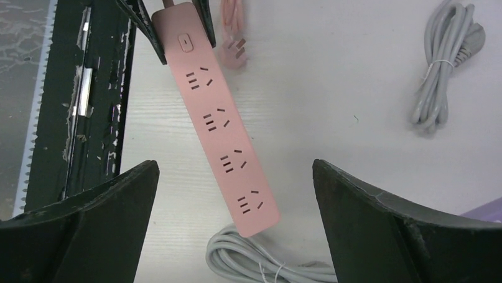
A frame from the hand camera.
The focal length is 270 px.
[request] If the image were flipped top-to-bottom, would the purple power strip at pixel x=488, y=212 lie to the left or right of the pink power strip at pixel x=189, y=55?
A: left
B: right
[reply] B: right
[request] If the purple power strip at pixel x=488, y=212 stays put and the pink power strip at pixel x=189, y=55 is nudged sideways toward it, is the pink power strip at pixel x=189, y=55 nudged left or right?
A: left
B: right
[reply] B: right
